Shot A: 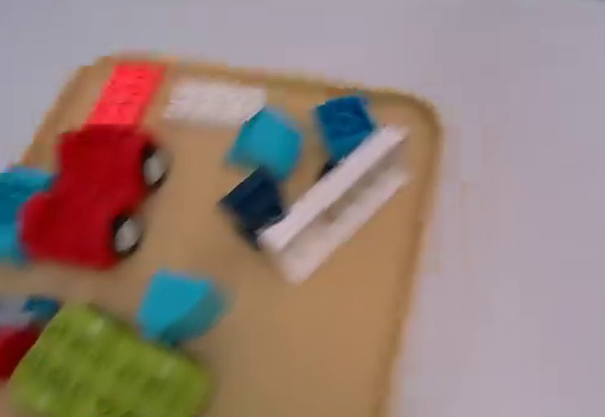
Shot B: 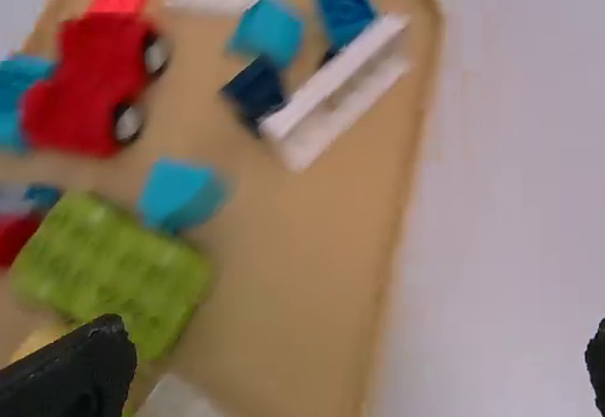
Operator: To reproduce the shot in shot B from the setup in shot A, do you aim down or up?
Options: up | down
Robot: down
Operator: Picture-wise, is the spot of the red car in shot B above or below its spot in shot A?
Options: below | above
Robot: above
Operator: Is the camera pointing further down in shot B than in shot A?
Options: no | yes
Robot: yes
